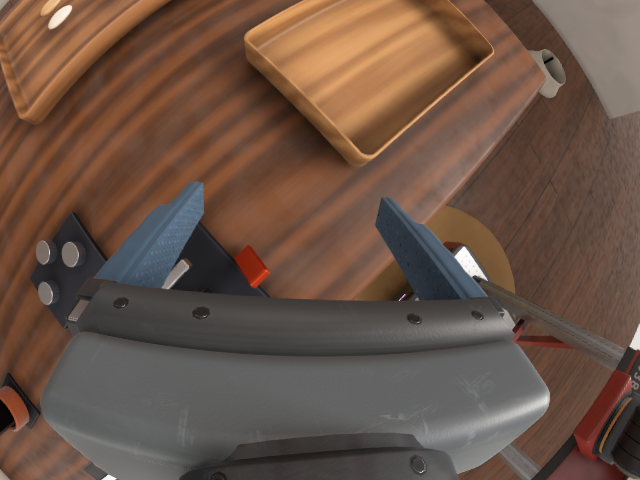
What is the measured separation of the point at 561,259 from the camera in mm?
1377

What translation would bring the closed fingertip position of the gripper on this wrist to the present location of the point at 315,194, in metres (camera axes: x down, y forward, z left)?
(-0.029, 0.142, -0.014)

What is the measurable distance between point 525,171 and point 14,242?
1.96 meters

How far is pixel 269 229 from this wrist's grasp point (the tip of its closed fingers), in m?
0.14

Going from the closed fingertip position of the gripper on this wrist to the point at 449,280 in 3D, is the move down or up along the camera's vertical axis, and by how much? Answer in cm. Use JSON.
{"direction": "down", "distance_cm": 4.4}

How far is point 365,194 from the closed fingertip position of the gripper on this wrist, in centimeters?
17.3

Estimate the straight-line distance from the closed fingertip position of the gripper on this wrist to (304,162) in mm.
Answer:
155

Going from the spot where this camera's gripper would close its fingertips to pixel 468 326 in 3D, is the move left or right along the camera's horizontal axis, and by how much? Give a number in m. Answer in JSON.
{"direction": "right", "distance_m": 0.065}

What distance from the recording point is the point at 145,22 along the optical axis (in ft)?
0.98

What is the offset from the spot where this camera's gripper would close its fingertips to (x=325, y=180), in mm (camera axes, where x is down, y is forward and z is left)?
(-47, 143, -27)

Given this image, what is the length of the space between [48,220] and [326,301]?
449 millimetres

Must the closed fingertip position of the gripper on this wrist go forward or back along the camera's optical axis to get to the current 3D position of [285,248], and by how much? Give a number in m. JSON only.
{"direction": "forward", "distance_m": 0.139}

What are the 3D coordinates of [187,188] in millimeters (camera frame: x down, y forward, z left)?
(-34, 174, 87)

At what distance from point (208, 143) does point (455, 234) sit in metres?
1.18

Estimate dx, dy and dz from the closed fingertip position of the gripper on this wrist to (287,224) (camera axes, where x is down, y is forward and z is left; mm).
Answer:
(8, 138, 19)

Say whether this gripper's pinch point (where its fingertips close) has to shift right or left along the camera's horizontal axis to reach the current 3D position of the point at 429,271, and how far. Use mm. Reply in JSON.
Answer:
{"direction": "right", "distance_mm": 74}

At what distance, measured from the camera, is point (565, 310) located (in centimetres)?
140.7

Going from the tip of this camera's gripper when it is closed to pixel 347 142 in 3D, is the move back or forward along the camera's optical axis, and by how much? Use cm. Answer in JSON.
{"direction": "forward", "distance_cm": 9.6}

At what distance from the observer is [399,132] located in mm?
310

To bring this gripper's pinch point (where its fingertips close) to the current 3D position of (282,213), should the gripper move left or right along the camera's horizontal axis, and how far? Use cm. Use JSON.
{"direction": "left", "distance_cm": 2.5}
